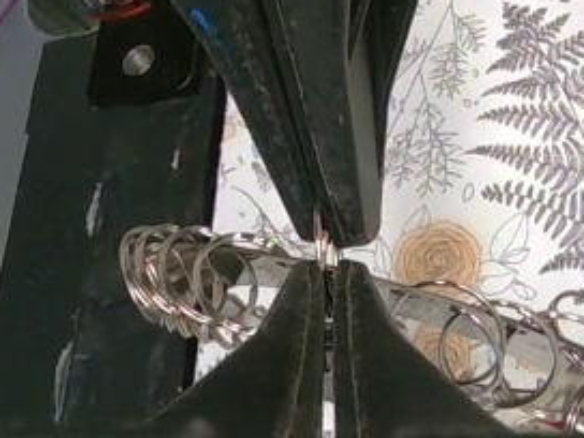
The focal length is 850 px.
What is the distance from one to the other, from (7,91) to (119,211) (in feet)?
0.43

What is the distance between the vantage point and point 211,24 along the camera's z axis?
5.05 inches

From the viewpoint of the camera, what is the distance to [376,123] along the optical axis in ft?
0.50

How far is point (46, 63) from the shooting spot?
20.39 inches

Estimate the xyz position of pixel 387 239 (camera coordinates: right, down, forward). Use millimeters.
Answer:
(44, 9, 383)

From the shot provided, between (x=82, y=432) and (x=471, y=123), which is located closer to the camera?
(x=82, y=432)

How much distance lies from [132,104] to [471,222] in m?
0.21

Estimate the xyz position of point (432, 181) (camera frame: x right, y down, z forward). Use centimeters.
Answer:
(6.5, -1.8, 38.5)

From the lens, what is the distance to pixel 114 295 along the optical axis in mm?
430

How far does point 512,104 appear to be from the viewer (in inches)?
15.14

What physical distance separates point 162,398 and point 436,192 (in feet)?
0.52

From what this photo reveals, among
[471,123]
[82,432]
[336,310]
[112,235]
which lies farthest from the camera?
[112,235]

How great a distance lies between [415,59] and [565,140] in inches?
3.48

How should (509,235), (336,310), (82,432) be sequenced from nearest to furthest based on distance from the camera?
1. (82,432)
2. (336,310)
3. (509,235)

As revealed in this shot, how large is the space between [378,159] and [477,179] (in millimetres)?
233

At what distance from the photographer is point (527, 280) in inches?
13.81

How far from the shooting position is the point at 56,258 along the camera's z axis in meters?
0.46

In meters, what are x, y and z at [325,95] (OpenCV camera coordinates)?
(0.005, -0.020, 0.132)

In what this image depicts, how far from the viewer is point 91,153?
0.47m

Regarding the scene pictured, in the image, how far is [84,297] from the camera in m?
0.44

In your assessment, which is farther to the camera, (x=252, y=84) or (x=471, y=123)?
(x=471, y=123)

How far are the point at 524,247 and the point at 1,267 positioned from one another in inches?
10.99

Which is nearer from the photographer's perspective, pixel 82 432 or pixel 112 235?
pixel 82 432
